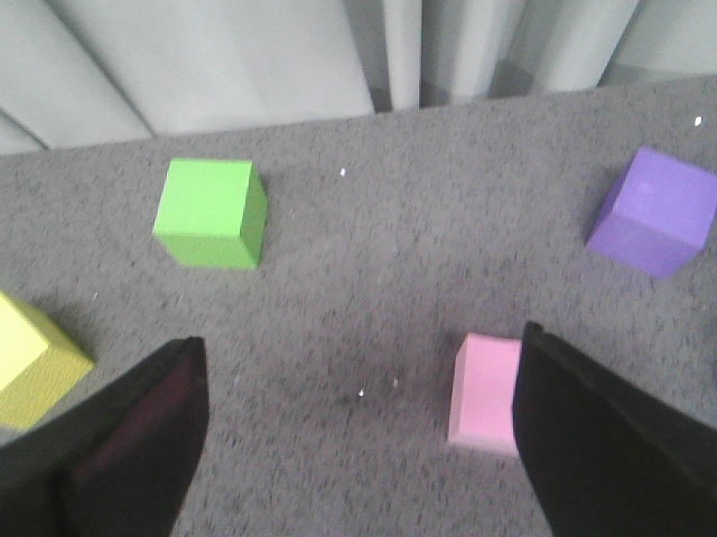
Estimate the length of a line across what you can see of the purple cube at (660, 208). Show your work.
True size: about 7.9 cm
Edges: (636, 267), (680, 161)
Apparent size = sqrt((680 - 636)^2 + (267 - 161)^2) = 115 px
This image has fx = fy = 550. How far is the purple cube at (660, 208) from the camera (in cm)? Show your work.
Distance = focal length * true size / apparent size = 550 * 7.9 / 115 = 37.8 cm
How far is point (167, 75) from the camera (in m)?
0.431
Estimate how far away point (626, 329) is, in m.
0.394
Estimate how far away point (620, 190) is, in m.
0.377
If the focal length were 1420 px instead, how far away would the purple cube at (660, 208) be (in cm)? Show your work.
Distance = focal length * true size / apparent size = 1420 * 7.9 / 115 = 97.5 cm
